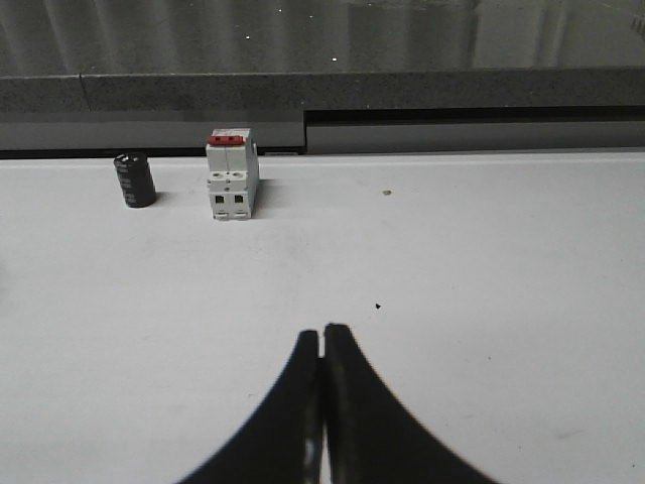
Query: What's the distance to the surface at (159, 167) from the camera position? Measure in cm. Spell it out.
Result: fifty-five centimetres
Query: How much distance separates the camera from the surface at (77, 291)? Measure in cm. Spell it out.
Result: thirty-eight centimetres
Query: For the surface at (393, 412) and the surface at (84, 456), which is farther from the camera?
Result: the surface at (84, 456)
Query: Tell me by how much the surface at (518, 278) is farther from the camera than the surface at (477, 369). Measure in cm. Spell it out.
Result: seven centimetres
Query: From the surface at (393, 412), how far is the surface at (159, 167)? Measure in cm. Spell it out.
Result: fifty-two centimetres
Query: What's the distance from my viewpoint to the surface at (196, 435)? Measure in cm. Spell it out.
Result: twenty-seven centimetres
